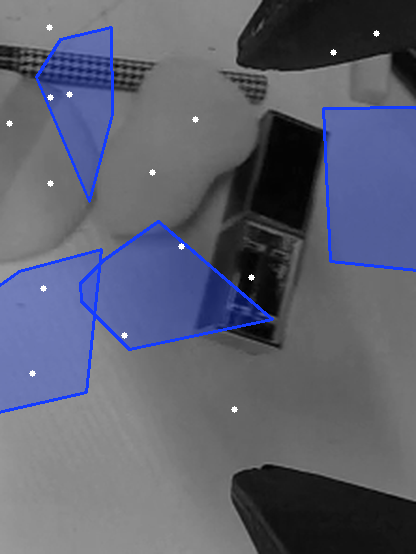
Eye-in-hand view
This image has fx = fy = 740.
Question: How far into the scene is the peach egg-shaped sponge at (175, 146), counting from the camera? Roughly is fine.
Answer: 216 mm.

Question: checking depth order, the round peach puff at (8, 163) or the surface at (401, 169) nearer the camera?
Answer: The round peach puff at (8, 163).

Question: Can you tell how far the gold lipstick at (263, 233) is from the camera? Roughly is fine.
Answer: 228 mm.

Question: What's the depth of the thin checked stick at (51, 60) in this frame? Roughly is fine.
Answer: 229 mm.

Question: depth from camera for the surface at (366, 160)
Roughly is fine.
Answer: 268 mm.

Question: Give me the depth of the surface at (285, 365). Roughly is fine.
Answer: 246 mm.

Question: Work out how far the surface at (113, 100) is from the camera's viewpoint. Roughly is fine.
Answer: 240 mm.

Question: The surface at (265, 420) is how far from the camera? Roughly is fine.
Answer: 241 mm.

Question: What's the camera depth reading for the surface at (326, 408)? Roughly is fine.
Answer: 248 mm.

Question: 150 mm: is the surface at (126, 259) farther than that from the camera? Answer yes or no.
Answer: Yes.

